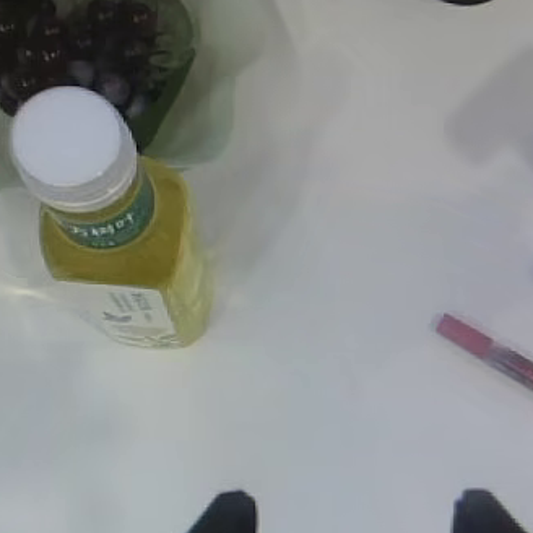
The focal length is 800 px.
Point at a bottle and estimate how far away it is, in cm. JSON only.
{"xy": [117, 231], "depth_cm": 31.4}
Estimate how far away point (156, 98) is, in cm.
47.0
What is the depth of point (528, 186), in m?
0.51
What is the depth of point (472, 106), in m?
0.52
